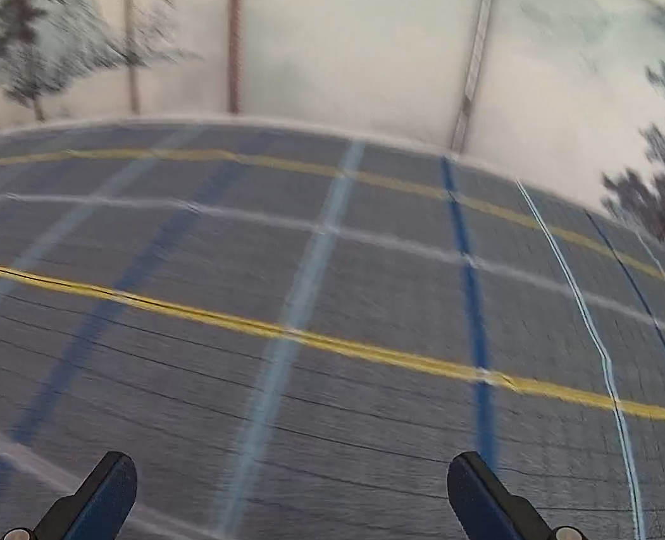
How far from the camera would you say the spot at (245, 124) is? about 47.2 cm
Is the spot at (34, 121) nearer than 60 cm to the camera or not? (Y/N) N
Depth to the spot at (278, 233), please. about 26.8 cm
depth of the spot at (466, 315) about 22.4 cm
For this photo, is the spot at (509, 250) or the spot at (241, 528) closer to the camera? the spot at (241, 528)
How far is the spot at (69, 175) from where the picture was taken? about 33.6 cm
